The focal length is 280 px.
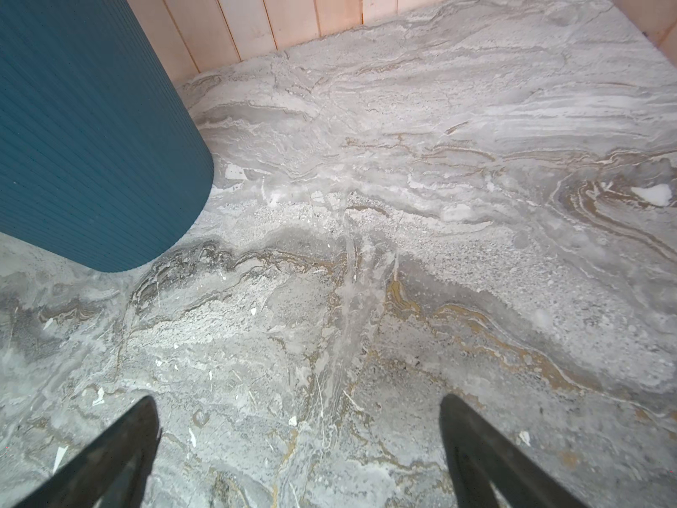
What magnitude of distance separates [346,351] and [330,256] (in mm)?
76

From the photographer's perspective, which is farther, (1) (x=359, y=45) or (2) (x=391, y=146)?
(1) (x=359, y=45)

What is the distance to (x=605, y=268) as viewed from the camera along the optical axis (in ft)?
0.732

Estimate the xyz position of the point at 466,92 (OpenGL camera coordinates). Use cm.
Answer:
(12.8, 15.6, -31.3)

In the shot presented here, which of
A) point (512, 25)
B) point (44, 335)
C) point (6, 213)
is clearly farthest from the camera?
point (512, 25)

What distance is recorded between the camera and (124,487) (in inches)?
2.75

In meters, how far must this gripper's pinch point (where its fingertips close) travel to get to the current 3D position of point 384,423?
0.125

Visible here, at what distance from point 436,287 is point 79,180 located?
279 mm

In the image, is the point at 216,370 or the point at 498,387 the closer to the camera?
the point at 498,387

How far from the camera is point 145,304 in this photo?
0.845 feet

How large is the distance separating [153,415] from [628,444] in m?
0.241

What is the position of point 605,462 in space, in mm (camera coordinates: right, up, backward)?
(142, -106, -180)

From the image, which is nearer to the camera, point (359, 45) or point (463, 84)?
point (463, 84)

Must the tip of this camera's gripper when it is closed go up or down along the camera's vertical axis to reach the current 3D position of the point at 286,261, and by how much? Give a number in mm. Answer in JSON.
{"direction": "up", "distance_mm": 42}

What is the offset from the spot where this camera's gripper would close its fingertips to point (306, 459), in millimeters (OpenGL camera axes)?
(-8, -81, -98)

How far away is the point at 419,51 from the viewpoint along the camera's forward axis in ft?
1.160

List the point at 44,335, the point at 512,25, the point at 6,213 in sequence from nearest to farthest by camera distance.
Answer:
the point at 6,213 → the point at 44,335 → the point at 512,25

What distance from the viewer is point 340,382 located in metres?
0.210

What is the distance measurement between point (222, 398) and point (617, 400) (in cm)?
25.2

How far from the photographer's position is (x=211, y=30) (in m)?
0.412

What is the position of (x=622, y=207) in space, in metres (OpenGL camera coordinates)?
(0.203, 0.032, -0.240)

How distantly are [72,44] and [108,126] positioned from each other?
0.156 ft

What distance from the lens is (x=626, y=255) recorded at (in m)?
0.225

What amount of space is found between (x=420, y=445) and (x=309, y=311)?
0.111 m

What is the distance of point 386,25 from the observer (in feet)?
1.278

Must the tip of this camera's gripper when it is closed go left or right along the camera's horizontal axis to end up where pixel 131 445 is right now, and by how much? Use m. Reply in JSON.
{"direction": "left", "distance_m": 0.038}

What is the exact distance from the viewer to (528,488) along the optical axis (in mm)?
70
